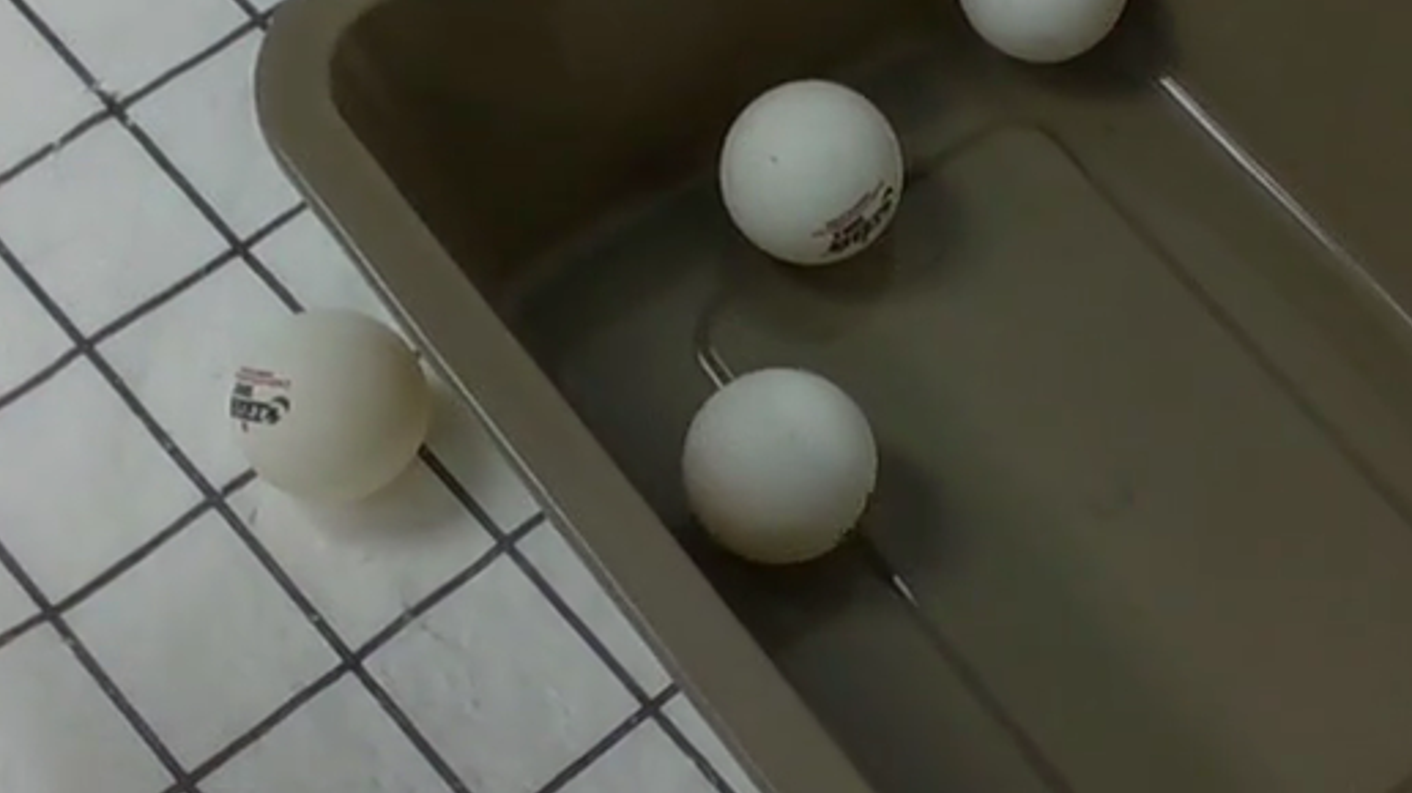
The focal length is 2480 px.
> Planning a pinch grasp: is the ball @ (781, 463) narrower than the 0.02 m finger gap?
No.
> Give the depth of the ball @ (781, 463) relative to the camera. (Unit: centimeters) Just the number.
50.3
